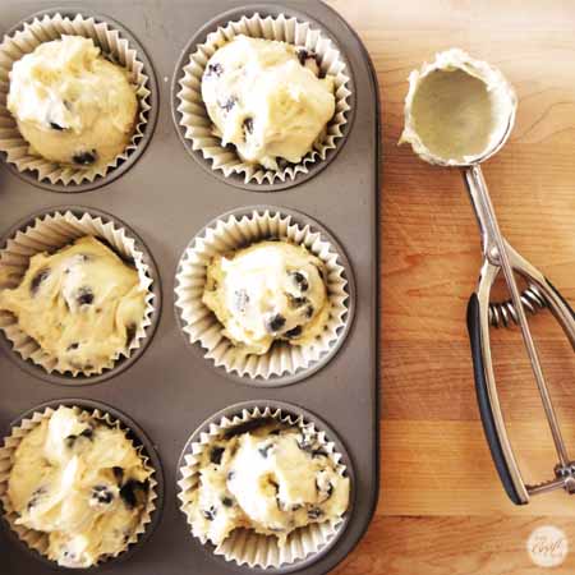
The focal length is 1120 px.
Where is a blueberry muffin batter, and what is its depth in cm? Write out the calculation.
Position in the image: (78, 487)
Endpoints: (54, 413), (101, 557)
Apparent size = √((101 − 54)² + (557 − 413)²) = 151 px
Actual size ≈ 5.9 cm
Depth = focal length × actual size ÷ apparent size = 1120 × 5.9 ÷ 151 = 43.8 cm
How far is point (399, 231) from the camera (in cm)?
47.2
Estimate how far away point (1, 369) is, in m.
0.446
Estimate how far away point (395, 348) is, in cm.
47.1
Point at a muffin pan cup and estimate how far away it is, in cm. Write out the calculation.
Position in the image: (199, 116)
Endpoints: (217, 175), (299, 14)
Apparent size = √((299 − 217)² + (175 − 14)²) = 181 px
Actual size ≈ 7.1 cm
Depth = focal length × actual size ÷ apparent size = 1120 × 7.1 ÷ 181 = 43.9 cm
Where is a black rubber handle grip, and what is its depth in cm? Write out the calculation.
Position in the image: (486, 399)
Endpoints: (473, 294), (516, 504)
Apparent size = √((516 − 473)² + (504 − 294)²) = 214 px
Actual size ≈ 8.5 cm
Depth = focal length × actual size ÷ apparent size = 1120 × 8.5 ÷ 214 = 44.5 cm
